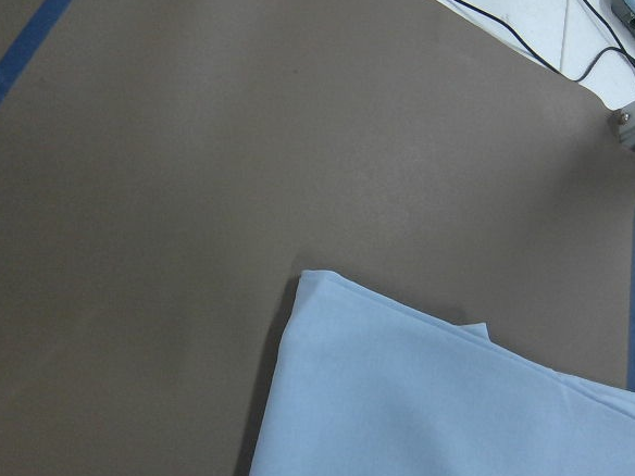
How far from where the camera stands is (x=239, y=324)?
0.781 feet

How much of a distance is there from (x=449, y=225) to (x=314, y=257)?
0.305ft

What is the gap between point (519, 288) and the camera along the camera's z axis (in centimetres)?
31.3

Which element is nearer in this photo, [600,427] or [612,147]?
[600,427]

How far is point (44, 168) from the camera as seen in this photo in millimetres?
224

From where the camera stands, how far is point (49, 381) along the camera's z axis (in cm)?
20.1

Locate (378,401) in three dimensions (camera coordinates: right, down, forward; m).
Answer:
(0.031, 0.082, 0.253)

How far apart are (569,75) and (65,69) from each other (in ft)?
1.736

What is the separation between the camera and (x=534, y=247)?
0.328m

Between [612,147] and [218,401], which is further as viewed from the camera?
[612,147]

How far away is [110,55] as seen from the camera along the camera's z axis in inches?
9.88

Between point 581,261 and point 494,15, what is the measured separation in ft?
1.074

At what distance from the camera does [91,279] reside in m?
0.218

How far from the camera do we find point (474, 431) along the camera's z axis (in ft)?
0.887

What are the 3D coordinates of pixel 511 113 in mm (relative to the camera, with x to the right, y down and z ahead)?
(136, -88, 356)

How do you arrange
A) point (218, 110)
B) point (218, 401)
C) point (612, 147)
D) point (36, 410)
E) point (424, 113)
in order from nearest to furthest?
1. point (36, 410)
2. point (218, 401)
3. point (218, 110)
4. point (424, 113)
5. point (612, 147)

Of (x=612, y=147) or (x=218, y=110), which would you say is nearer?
(x=218, y=110)

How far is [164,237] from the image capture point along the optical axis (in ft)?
0.775

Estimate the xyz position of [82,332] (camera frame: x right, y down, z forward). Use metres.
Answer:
(-0.098, 0.039, 0.211)

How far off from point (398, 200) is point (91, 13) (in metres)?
0.189

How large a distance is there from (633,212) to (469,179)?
0.152m

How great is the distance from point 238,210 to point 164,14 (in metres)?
0.114

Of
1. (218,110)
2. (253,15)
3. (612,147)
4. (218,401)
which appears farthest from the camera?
(612,147)
